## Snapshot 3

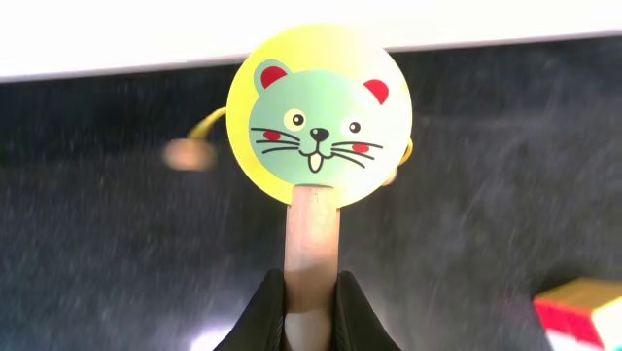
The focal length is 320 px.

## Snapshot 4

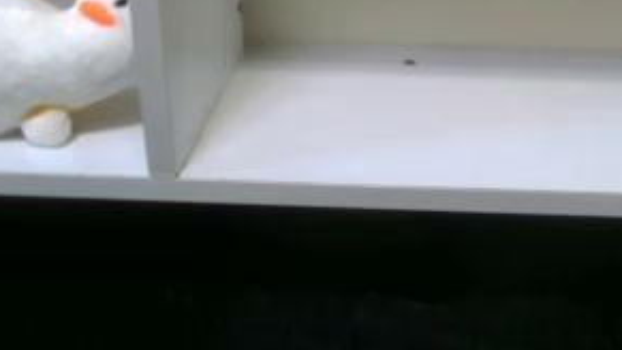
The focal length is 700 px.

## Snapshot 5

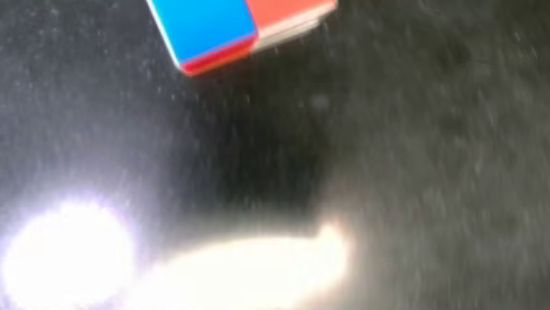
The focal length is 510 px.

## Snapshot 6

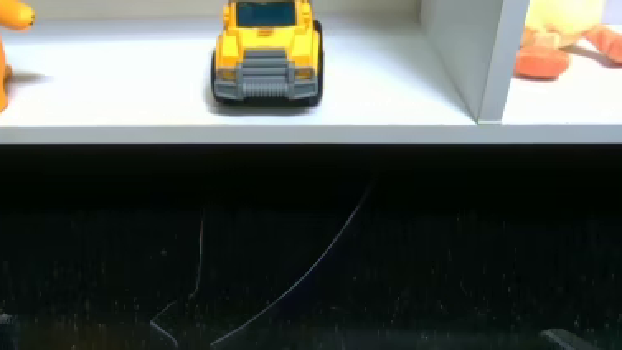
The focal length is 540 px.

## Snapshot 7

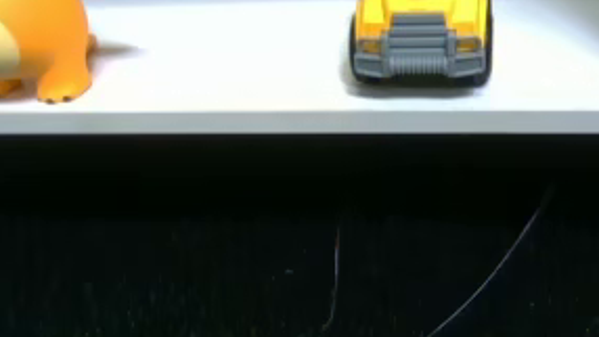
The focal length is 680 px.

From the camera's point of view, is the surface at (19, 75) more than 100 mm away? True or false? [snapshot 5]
True.
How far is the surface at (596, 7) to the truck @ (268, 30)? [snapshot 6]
Close to 210 mm.
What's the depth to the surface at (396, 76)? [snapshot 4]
About 427 mm from the camera.
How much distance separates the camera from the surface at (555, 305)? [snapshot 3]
Its depth is about 245 mm.
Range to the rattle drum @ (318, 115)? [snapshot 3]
76 mm.
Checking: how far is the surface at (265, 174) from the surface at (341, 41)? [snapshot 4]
roughly 186 mm
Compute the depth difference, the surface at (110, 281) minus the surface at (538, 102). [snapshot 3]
Close to -73 mm.
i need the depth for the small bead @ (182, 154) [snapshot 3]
Somewhere near 247 mm.
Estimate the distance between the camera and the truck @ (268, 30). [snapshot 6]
Looks like 282 mm.
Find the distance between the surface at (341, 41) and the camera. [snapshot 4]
475 mm, roughly.
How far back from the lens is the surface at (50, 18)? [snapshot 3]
It's roughly 160 mm from the lens.
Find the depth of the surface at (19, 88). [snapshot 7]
It's about 349 mm away.
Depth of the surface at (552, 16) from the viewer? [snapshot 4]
I'd say 452 mm.
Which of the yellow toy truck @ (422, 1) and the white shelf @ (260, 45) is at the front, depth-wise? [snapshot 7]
Should be the yellow toy truck.
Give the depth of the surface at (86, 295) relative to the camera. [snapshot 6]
About 306 mm.
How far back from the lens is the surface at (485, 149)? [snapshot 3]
I'd say 282 mm.
